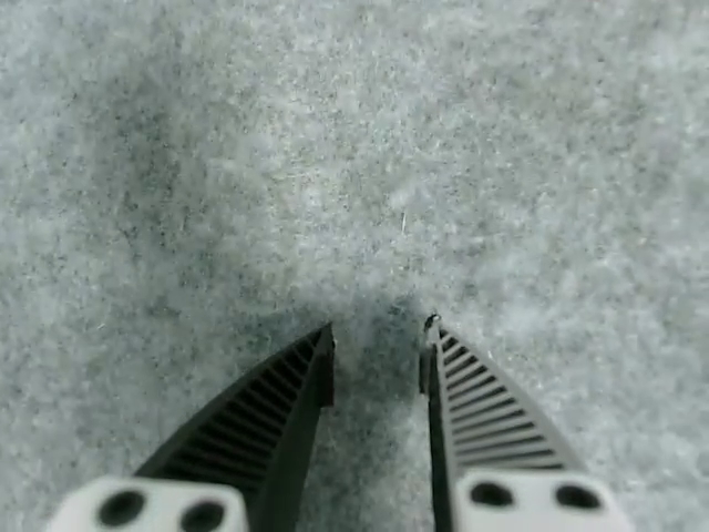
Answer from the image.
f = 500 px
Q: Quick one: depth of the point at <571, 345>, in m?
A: 0.122 metres.
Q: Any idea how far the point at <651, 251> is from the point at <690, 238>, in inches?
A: 0.3 inches.
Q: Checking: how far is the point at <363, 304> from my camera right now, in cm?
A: 13.3 centimetres.
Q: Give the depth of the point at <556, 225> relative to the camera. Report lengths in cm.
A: 12.4 centimetres.
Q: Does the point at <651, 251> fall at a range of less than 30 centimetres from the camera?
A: Yes.
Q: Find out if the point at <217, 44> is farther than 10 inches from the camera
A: No.
